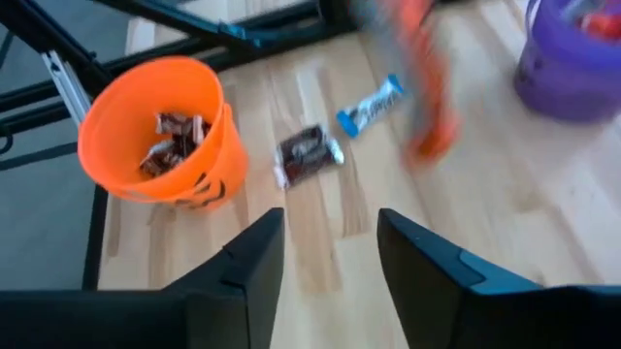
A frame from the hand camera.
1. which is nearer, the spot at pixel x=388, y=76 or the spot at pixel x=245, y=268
The spot at pixel x=245, y=268.
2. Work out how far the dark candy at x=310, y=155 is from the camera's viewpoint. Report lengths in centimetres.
36.2 centimeters.
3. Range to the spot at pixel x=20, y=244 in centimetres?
141.5 centimeters.
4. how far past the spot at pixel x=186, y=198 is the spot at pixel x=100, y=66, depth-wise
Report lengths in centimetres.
11.9 centimeters.
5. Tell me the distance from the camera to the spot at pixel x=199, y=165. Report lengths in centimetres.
27.7 centimeters.
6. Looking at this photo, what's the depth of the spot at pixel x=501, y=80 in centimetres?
37.0 centimeters.
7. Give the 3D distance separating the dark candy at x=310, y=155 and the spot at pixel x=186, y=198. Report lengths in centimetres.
13.9 centimeters.
